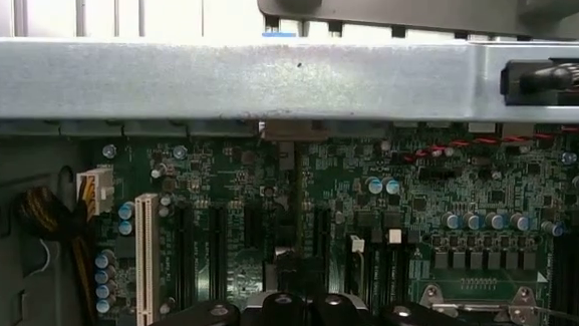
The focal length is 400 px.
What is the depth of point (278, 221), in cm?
23.3
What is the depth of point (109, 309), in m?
0.236
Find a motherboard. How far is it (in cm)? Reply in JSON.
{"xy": [443, 218], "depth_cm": 23.1}
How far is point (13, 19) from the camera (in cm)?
23.7
